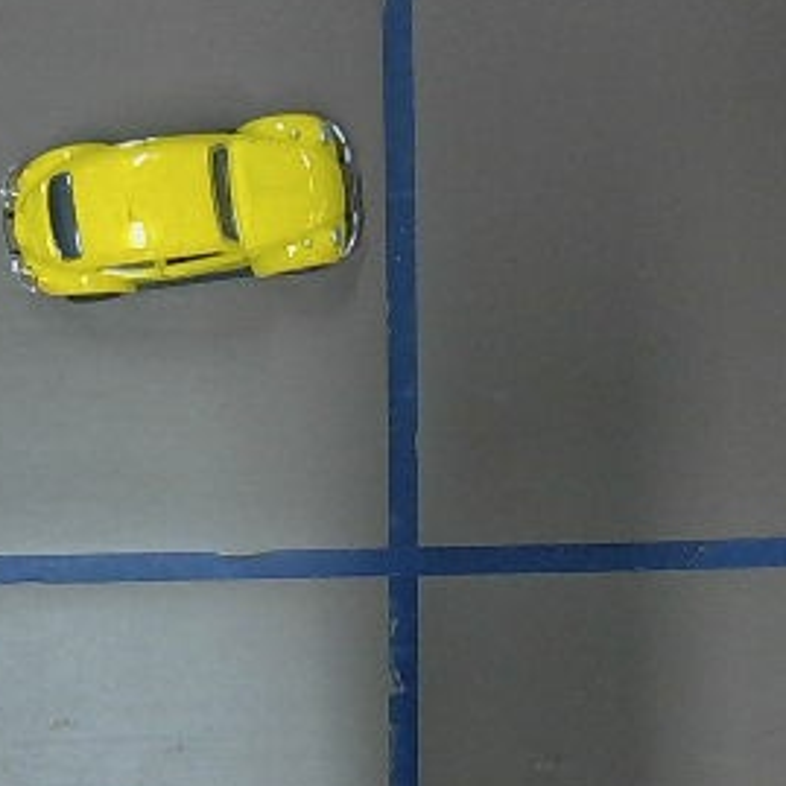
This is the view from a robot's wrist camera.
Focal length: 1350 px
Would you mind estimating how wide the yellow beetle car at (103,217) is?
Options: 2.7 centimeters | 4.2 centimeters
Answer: 4.2 centimeters
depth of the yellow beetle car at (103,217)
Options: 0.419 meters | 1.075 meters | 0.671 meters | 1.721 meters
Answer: 0.419 meters
